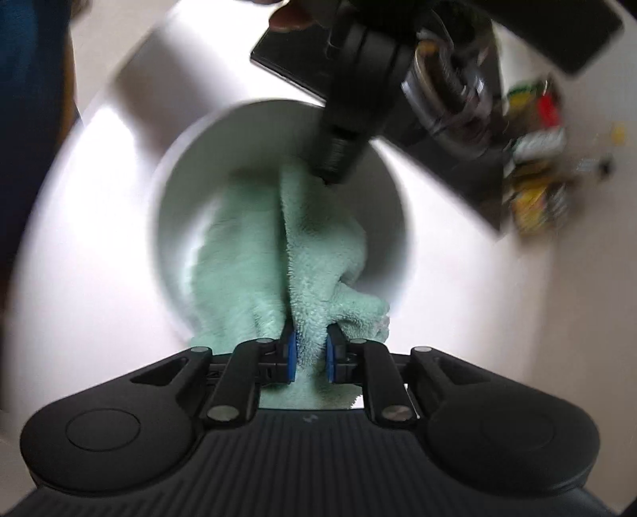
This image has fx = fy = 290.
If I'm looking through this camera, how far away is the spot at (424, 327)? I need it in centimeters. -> About 30.3cm.
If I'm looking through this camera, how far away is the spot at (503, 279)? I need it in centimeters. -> About 37.1cm.
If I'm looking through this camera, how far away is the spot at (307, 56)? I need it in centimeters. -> About 25.9cm.
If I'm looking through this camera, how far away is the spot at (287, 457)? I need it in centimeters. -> About 4.8cm.
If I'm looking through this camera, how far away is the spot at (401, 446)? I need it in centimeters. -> About 4.9cm.
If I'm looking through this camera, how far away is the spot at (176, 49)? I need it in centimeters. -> About 20.7cm.
